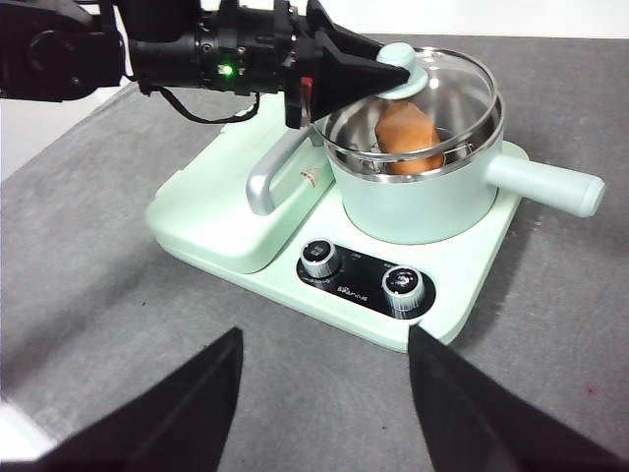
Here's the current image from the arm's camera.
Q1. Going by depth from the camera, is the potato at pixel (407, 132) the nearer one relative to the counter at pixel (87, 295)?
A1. yes

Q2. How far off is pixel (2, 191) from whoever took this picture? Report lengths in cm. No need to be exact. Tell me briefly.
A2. Estimated at 75 centimeters.

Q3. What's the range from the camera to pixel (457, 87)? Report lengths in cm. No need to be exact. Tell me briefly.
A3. Close to 39 centimeters.

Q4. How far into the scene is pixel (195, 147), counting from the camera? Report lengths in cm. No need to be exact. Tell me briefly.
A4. Maybe 70 centimeters.

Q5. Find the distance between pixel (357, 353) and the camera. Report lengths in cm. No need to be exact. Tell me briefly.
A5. 41 centimeters from the camera.

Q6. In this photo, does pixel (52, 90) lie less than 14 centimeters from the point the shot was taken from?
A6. no

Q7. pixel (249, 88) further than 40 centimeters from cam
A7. no

